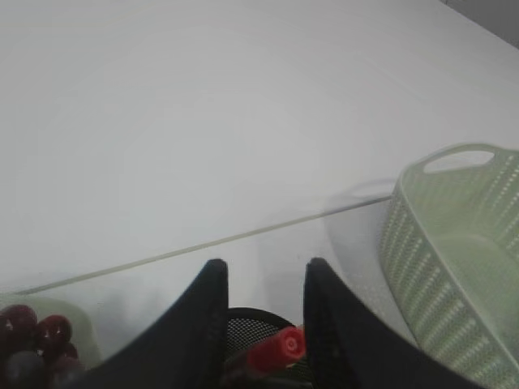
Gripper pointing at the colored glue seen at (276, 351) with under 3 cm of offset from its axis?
no
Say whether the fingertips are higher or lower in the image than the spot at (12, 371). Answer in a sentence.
The fingertips are higher in the image.
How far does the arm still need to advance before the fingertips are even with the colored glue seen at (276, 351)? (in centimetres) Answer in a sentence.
The axial distance from the jaws to the colored glue seen at (276, 351) is 2.4 cm.
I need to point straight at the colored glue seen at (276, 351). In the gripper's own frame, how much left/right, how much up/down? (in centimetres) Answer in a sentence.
The alignment correction needed for the colored glue seen at (276, 351) in gripper coordinates is 0.4 cm right and 4.8 cm down.
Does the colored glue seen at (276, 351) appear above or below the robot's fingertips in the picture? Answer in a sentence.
The colored glue seen at (276, 351) appears below the robot's fingertips in the picture.
